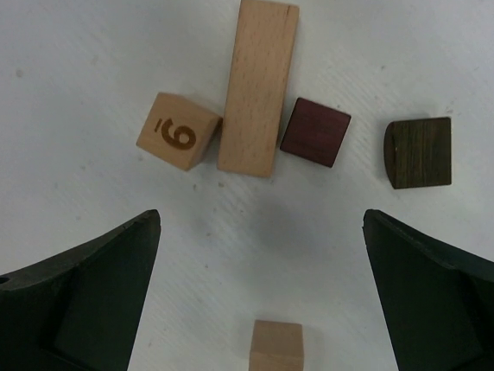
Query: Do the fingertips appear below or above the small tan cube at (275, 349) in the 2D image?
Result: above
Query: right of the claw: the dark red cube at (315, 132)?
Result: yes
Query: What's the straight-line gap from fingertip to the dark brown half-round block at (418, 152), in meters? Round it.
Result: ~0.08 meters
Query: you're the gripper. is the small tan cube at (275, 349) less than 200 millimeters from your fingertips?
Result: yes
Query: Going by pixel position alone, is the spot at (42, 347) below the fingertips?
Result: yes
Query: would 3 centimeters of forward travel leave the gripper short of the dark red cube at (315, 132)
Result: yes
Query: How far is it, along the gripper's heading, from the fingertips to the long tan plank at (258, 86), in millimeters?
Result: ~59 millimeters
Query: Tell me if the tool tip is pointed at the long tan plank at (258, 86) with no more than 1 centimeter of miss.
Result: no
